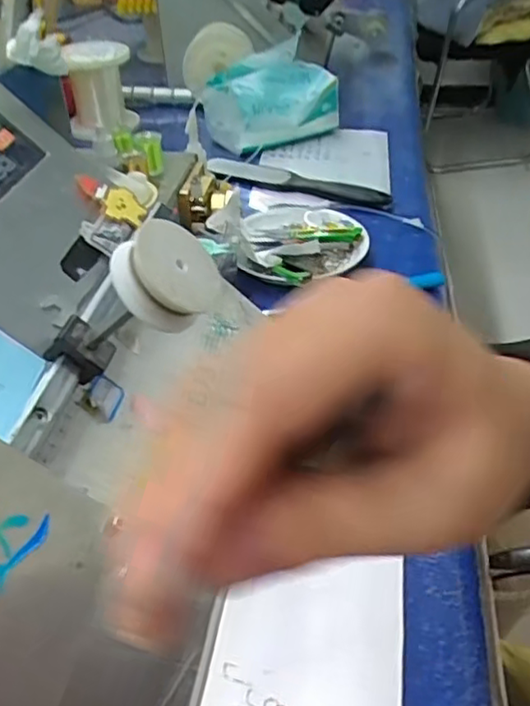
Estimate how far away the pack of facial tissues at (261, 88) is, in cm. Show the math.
Endpoints: (208, 130), (336, 76)
True size ≈ 18.3 cm
Apparent size = √((336 − 208)² + (130 − 76)²) = 139 px
Focal length ≈ 650 px
Depth = focal length × true size ÷ apparent size = 650 × 18.3 ÷ 139 = 85.6 cm
